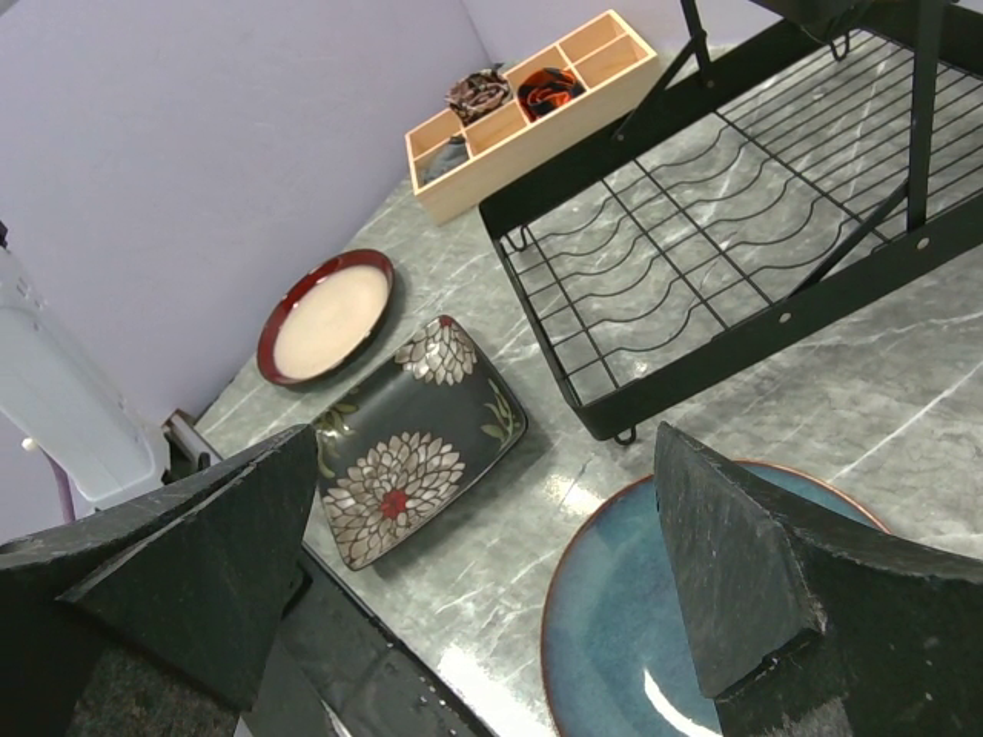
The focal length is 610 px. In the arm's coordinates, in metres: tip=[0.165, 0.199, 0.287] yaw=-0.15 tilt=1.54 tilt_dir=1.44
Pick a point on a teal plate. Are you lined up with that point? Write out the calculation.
Teal plate: pixel (619, 676)
Spot straight below the gripper: (725, 664)
Error right in the image ≈ -0.059 m
Error up in the image ≈ -0.004 m
Image right, in the arm's axes = (cos(yaw), sin(yaw)) = (cos(-0.15), sin(-0.15)) = (0.989, -0.149)
Image up, in the arm's axes = (-sin(yaw), cos(yaw)) = (0.149, 0.989)
Move = error right * image right + error up * image up = -0.059 * (0.989, -0.149) + (-0.004) * (0.149, 0.989) = (-0.059, 0.005) m
New position = tip + move = (0.165, 0.199) + (-0.059, 0.005) = (0.106, 0.204) m
Length of the move = sqrt((-0.059)^2 + 0.005^2) = 0.059 m
Lined up (within 0.02 m)? 0.059 >= 0.02, so no
